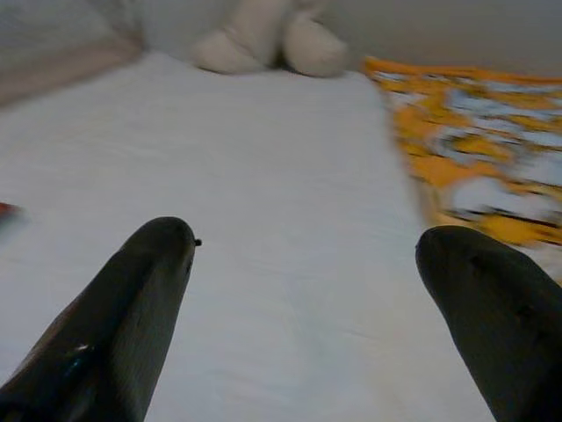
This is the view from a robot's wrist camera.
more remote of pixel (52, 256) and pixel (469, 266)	pixel (52, 256)
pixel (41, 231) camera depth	38.3 cm
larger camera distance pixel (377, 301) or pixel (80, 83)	pixel (80, 83)
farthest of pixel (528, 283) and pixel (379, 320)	pixel (379, 320)
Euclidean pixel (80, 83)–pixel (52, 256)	69.8 cm
